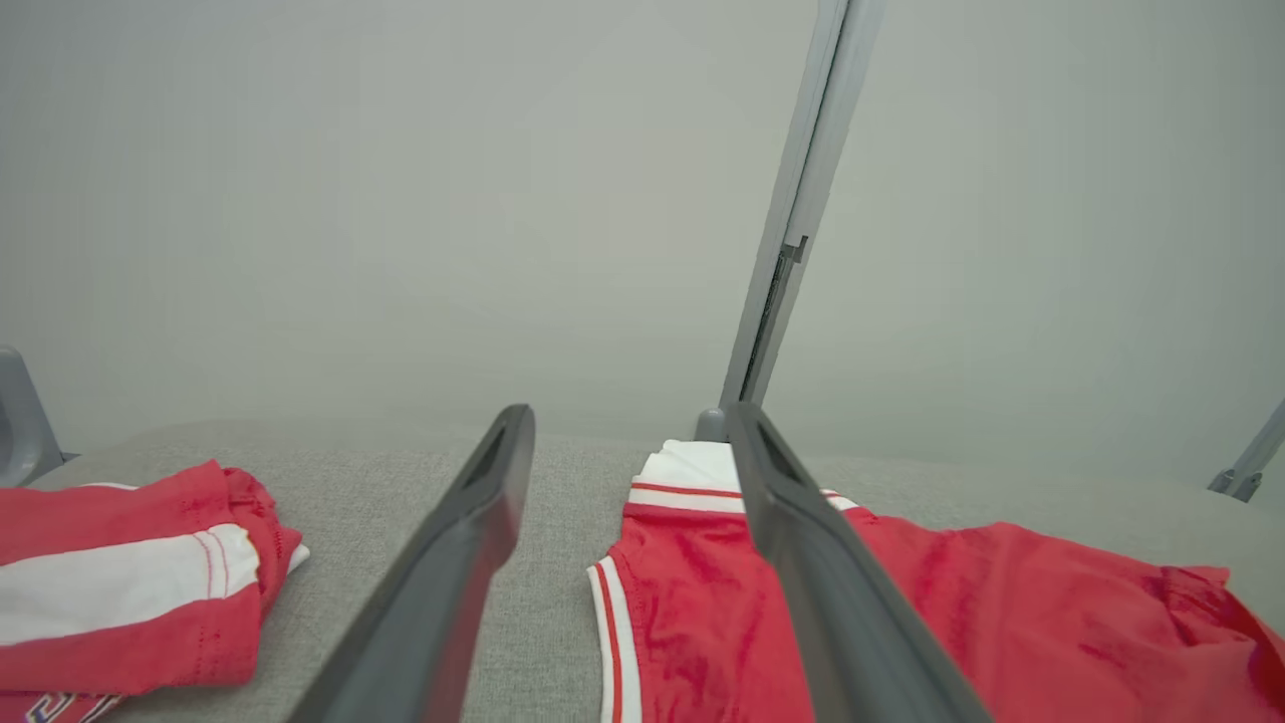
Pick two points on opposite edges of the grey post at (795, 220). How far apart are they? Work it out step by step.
Physical size: about 7.0 cm
Opposite edges: (768, 213), (818, 227)
Size in the image = sqrt((818 - 768)^2 + (227 - 213)^2) = 52 px
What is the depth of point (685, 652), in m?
0.212
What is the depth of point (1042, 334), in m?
0.745
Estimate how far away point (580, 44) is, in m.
0.524
